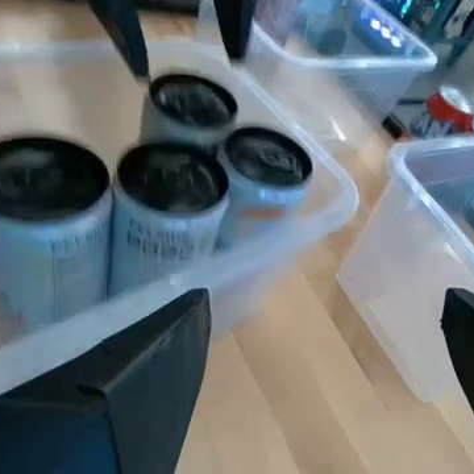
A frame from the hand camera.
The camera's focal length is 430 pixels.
Question: Where's the dark can at (171, 182) relative to the claw, left or right?
A. left
B. right
Answer: A

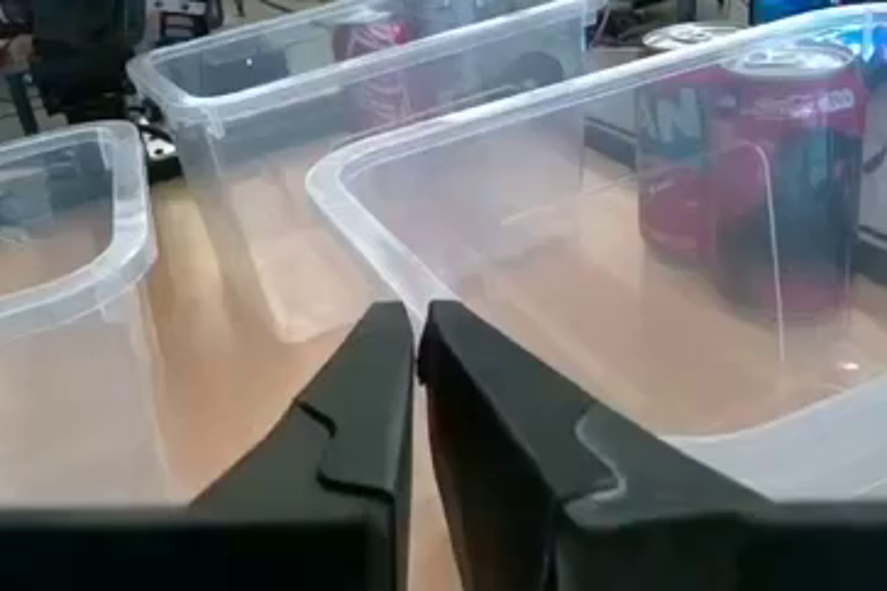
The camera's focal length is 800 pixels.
Question: Where's the dark can at (792, 96) relative to the claw, left or right?
A. right
B. left
Answer: A

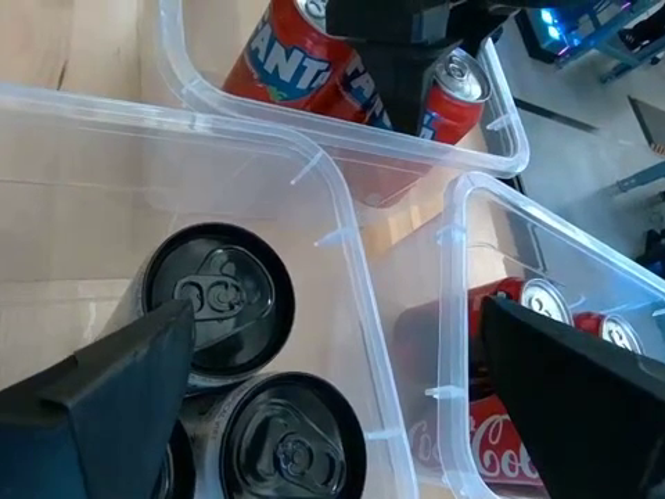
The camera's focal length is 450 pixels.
Question: Where's the red can at (291, 60) relative to the claw, left or right?
A. left
B. right
Answer: A

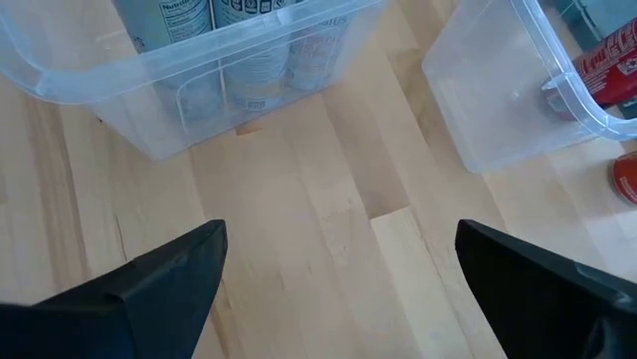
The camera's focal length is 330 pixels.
Question: Where's the white can at (162, 21) relative to the claw, left or right?
A. right
B. left
Answer: B

